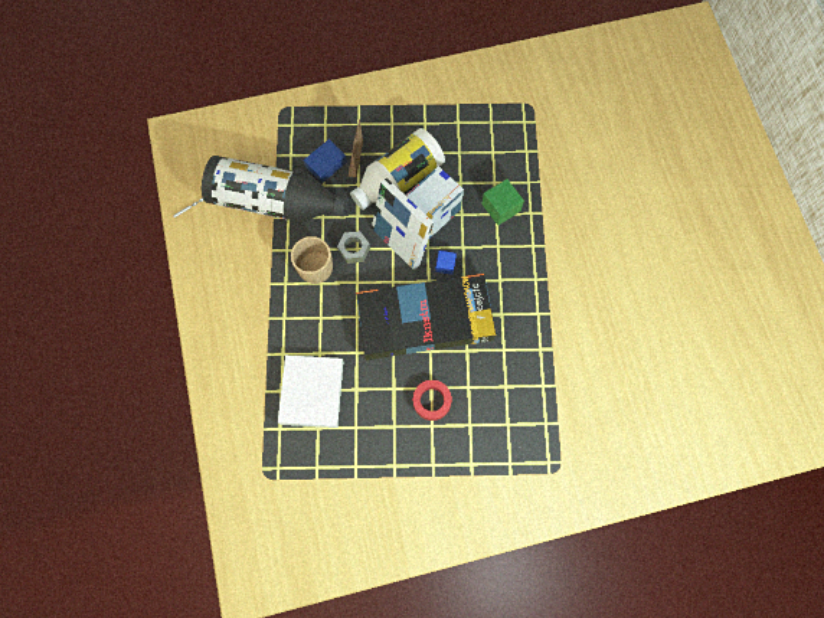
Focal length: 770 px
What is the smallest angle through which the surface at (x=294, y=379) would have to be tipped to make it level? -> 0°
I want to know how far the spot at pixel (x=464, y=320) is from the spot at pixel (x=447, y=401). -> 4.2 inches
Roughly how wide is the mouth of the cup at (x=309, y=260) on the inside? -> 1.9 inches
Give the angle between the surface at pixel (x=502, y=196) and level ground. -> 0°
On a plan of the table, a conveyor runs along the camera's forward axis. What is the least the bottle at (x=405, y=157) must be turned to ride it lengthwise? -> 52°
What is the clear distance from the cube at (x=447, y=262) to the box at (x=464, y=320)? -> 0.6 inches
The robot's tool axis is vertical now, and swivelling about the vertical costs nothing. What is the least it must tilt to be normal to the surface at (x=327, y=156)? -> 0°
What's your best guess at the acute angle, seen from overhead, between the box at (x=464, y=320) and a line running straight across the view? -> 9°
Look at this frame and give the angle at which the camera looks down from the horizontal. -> 74°
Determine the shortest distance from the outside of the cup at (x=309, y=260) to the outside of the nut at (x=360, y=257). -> 0.6 inches
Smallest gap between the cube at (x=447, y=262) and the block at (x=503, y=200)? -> 3.1 inches
